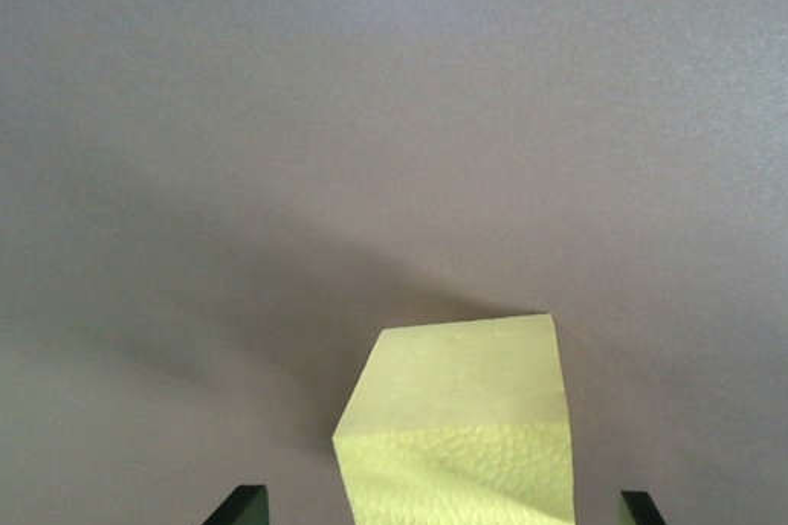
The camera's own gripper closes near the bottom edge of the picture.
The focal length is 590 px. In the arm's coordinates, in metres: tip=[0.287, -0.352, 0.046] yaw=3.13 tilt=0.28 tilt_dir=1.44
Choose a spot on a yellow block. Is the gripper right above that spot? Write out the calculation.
Yellow block: at (454, 438)
Spot straight below the gripper: (444, 520)
Offset right in the image ≈ 0.005 m
Offset up in the image ≈ 0.032 m
Image right, in the arm's axes = (cos(yaw), sin(yaw)) = (cos(3.13), sin(3.13)) = (-1.000, 0.012)
Image up, in the arm's axes = (-sin(yaw), cos(yaw)) = (-0.012, -1.000)
Move = offset right · image right + offset up · image up = 0.005 · (-1.000, 0.012) + 0.032 · (-0.012, -1.000) = (-0.005, -0.032) m
Goal = tip + move = (0.287, -0.352) + (-0.005, -0.032) = (0.282, -0.384) m
Distance to move = √((-0.005)² + (-0.032)²) = 0.032 m
Lined up (within 0.02 m)? 0.032 ≥ 0.02, so no
